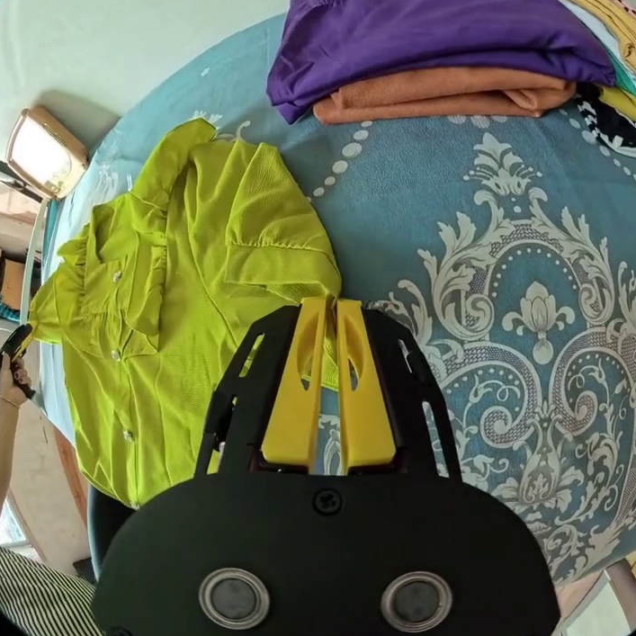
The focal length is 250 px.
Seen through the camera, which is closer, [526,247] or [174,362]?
[526,247]

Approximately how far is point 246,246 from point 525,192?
30.1 centimetres

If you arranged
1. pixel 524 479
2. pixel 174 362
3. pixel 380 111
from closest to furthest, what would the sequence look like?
pixel 524 479 → pixel 380 111 → pixel 174 362

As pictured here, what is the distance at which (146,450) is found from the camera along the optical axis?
1.184ft

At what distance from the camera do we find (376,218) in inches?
9.54

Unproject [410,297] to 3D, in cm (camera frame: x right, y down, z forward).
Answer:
(8.7, -1.9, 22.6)

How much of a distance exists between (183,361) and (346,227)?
28.2cm

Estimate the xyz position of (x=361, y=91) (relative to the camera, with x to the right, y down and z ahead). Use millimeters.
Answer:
(43, -234, 195)

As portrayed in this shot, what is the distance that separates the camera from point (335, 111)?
0.788 ft

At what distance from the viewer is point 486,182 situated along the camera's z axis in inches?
7.83

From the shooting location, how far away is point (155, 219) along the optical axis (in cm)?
35.3

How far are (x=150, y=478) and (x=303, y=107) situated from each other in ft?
2.12

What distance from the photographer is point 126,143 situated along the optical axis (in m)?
0.51

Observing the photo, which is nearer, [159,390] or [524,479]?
[524,479]

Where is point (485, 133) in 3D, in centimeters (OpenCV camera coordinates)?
(18.7, -20.5, 19.7)

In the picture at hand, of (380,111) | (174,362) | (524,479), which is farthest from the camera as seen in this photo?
(174,362)

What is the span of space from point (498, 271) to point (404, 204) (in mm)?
114

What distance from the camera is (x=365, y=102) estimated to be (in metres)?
0.21

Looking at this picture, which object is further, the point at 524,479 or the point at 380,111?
the point at 380,111

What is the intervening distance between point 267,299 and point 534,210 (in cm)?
29.6

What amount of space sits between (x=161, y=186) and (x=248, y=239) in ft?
0.75

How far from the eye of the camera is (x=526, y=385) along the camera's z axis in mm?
179

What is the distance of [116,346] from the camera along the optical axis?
0.40 m
